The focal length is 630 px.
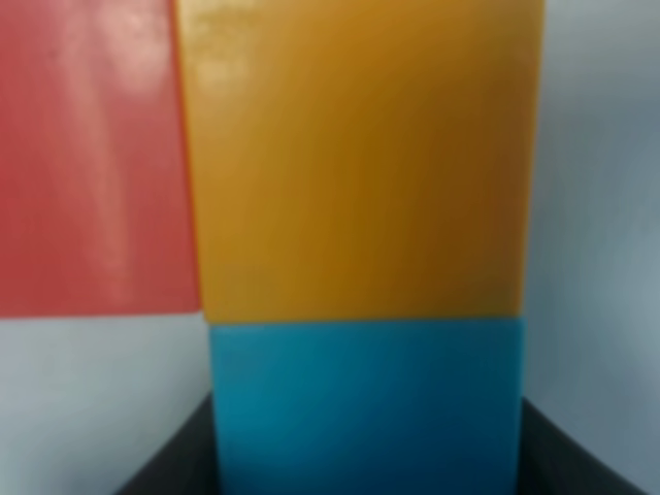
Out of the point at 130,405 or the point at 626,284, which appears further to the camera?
the point at 626,284

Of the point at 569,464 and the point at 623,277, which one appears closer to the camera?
the point at 569,464

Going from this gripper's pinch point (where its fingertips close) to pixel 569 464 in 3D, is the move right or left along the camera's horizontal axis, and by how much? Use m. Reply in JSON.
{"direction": "right", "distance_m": 0.036}

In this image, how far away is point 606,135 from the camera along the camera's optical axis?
0.117m

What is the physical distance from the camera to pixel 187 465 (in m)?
0.097

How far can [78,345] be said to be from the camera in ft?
0.406

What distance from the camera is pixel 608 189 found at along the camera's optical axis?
0.393 feet

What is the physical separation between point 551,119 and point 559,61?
0.033 ft

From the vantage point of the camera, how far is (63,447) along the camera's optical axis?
0.130 meters

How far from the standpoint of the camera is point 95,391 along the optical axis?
127 mm

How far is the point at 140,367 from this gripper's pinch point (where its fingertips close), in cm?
4.1

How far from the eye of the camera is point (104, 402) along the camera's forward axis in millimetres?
128

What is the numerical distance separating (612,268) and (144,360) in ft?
0.308

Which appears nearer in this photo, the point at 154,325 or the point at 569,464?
the point at 569,464

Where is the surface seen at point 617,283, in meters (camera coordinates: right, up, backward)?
(0.056, -0.007, -0.125)

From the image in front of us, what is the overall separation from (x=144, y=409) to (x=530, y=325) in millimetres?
75

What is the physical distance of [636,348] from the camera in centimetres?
12.9

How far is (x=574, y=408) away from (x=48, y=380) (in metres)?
0.098

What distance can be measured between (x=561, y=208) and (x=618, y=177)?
1.2 centimetres

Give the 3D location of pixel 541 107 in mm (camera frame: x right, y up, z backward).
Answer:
(38, 26, -115)

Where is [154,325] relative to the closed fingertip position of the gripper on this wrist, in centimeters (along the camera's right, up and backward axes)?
(-3.7, 1.5, -0.2)

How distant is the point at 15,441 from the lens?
0.427 feet

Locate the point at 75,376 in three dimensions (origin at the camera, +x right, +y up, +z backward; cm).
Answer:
(-5.1, -2.6, -12.6)
